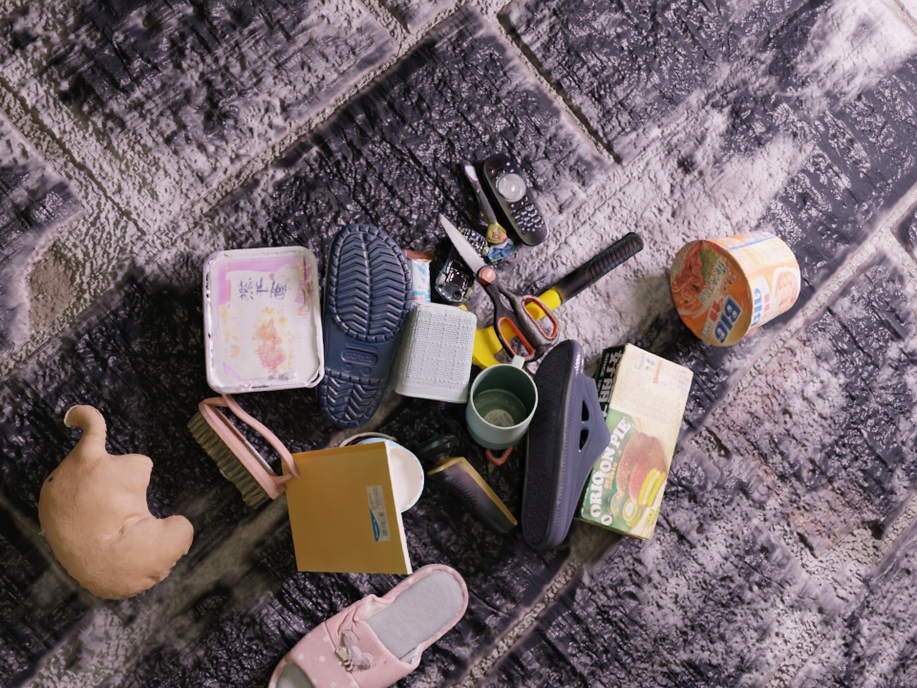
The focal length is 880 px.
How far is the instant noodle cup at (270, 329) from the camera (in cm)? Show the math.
Edges: (262, 248), (262, 391)
Real size ~ 17.3 cm
Size in the image = 391 - 248 = 143 px
Depth = focal length * real size / size in the image = 880 * 17.3 / 143 = 106.5 cm
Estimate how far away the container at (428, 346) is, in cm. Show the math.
Edges: (441, 304), (428, 399)
Real size ~ 12.0 cm
Size in the image = sqrt((441 - 428)**2 + (399 - 304)**2) = 96 px
Depth = focal length * real size / size in the image = 880 * 12.0 / 96 = 110.0 cm
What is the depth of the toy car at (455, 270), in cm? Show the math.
Edges: (471, 228), (445, 303)
Real size ~ 10.5 cm
Size in the image = sqrt((471 - 445)**2 + (303 - 228)**2) = 79 px
Depth = focal length * real size / size in the image = 880 * 10.5 / 79 = 117.0 cm
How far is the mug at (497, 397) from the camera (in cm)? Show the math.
Edges: (501, 364), (501, 451)
Real size ~ 11.0 cm
Size in the image = 451 - 364 = 87 px
Depth = focal length * real size / size in the image = 880 * 11.0 / 87 = 111.3 cm
